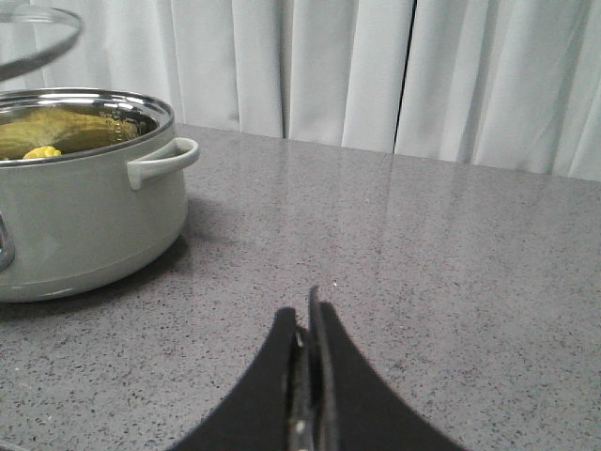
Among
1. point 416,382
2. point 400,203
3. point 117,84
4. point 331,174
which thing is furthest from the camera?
point 117,84

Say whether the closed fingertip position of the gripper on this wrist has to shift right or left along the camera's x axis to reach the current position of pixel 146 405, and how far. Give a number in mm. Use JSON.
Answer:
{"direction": "left", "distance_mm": 104}

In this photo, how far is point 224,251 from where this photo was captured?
0.486m

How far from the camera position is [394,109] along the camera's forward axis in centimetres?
75.4

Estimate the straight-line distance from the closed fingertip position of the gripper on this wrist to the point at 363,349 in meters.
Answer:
0.264

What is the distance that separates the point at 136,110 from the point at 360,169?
34.6 centimetres

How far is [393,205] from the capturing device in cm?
60.1

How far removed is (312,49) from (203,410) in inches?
24.17

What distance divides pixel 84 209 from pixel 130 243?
5.2 centimetres

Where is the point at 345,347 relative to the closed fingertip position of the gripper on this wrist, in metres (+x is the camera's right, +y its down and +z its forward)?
(0.006, -0.006, -0.026)

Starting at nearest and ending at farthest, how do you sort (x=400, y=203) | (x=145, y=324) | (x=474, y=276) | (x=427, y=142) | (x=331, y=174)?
(x=145, y=324), (x=474, y=276), (x=400, y=203), (x=331, y=174), (x=427, y=142)

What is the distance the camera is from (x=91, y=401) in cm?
31.3

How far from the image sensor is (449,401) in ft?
1.062

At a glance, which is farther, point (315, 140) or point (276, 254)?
point (315, 140)

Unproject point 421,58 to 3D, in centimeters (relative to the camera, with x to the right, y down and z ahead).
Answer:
(18.6, -23.5, 70.1)

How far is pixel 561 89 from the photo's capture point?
0.665 m

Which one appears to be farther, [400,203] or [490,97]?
[490,97]

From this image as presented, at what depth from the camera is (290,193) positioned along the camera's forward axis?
0.626 meters

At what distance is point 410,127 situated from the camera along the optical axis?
75.3cm

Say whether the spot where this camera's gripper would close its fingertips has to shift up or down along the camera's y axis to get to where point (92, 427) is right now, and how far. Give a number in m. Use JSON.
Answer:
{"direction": "down", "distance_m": 0.103}

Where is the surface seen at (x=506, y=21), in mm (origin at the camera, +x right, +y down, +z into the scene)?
(294, -272, 657)

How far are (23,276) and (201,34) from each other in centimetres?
58.4

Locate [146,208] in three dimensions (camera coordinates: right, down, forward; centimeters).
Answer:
(-13.1, -0.6, 40.2)

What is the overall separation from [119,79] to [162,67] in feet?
0.351

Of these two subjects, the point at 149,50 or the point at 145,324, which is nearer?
the point at 145,324

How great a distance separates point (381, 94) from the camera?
0.748 m

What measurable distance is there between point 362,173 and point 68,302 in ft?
1.435
